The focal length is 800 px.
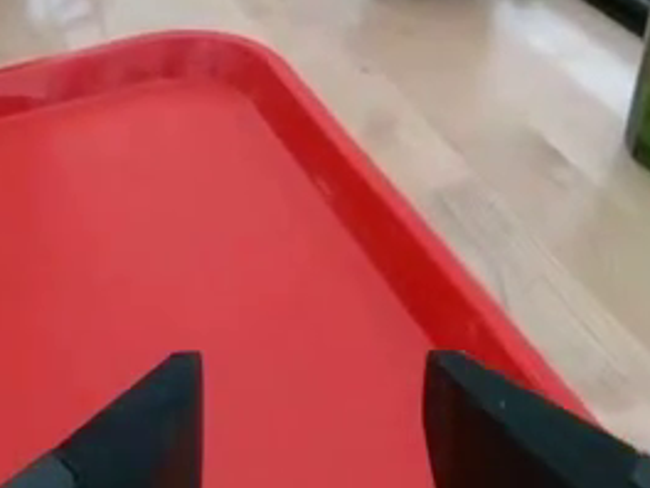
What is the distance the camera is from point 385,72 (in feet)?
1.556

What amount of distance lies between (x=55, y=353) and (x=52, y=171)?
0.405 feet

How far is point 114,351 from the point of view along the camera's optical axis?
0.311 meters

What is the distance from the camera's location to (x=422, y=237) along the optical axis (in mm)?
333

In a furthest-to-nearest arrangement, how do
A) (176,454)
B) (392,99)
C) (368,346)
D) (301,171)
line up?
(392,99)
(301,171)
(368,346)
(176,454)

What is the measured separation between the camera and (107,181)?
391mm

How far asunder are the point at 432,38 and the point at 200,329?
0.272m

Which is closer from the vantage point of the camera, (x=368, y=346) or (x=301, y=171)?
(x=368, y=346)

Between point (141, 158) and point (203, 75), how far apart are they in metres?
0.082

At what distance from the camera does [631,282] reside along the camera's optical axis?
13.90 inches

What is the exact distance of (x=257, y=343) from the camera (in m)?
0.317

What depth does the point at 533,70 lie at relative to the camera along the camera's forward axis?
47.7 cm

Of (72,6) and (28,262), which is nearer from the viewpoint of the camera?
(28,262)

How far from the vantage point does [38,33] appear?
50.8cm

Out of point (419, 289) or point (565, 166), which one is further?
point (565, 166)

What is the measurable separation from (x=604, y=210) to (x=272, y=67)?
0.598 feet

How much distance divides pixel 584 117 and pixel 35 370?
310mm

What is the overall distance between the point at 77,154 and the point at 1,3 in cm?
20.8

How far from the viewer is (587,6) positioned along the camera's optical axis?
1.758 ft

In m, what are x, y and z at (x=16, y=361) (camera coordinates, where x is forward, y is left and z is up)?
(0.306, 0.123, -0.047)

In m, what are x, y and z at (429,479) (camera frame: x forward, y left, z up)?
(0.276, -0.035, -0.080)

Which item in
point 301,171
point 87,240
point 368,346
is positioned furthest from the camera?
point 301,171

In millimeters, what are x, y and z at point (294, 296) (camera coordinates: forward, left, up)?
(337, 14, -22)
